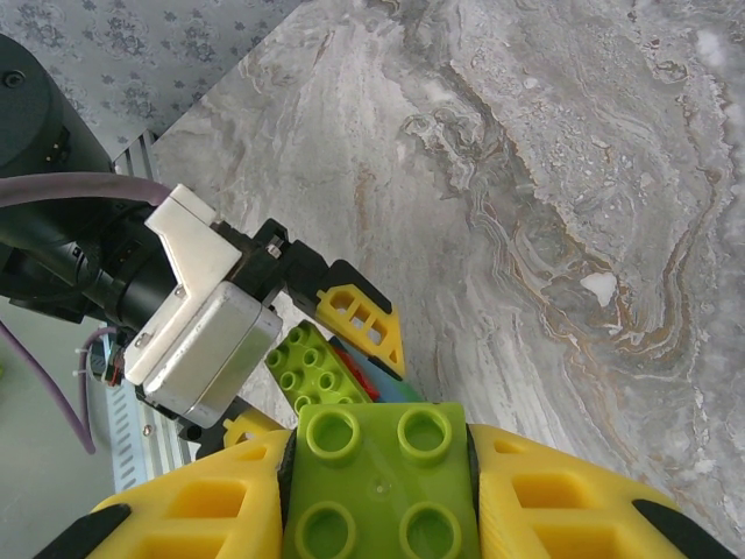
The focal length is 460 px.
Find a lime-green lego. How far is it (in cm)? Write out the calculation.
Position in the image: (381, 474)
Opposite edges: (292, 480), (470, 480)
Apparent size = 470 − 292 = 178 px
True size ≈ 3.1 cm
Distance = focal length × true size / apparent size = 460 × 3.1 / 178 = 8.0 cm
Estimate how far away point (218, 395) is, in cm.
15.4
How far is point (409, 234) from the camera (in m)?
0.357
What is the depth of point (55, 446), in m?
0.468
